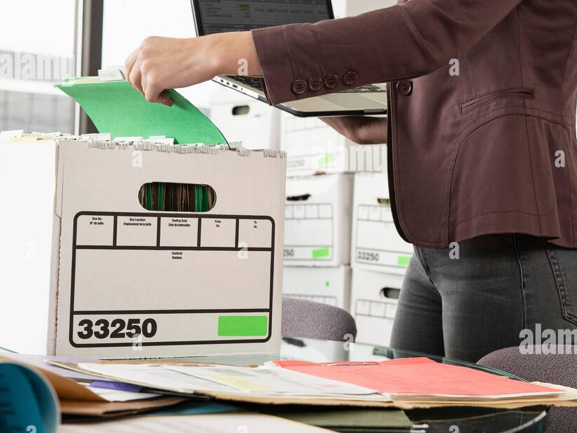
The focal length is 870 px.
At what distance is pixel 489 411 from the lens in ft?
1.96

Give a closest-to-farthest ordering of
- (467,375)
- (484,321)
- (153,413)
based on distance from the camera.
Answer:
(153,413) < (467,375) < (484,321)

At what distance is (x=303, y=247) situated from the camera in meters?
2.92

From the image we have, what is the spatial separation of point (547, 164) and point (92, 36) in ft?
6.94

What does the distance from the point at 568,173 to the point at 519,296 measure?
0.18m

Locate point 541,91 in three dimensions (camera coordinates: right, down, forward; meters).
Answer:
(0.32, -0.16, 1.07)

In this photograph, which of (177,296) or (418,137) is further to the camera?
(418,137)

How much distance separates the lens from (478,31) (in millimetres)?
968

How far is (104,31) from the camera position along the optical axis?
9.60ft

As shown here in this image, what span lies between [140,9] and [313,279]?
1089 mm

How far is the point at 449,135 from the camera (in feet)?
3.61

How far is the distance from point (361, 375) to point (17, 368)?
0.31 m

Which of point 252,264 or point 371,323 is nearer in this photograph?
point 252,264

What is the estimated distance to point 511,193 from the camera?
40.3 inches

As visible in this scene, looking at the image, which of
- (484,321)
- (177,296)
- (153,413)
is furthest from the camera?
(484,321)

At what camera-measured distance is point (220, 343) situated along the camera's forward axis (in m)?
0.90

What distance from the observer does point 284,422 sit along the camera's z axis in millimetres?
534

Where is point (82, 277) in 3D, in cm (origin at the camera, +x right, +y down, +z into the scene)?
(-19, 6, 83)

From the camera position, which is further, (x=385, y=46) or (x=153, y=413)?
(x=385, y=46)

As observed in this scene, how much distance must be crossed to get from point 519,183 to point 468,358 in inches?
8.8

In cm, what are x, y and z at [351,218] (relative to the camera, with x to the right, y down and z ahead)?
(20, 1, 283)

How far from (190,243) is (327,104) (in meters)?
0.45

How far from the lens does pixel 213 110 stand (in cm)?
324
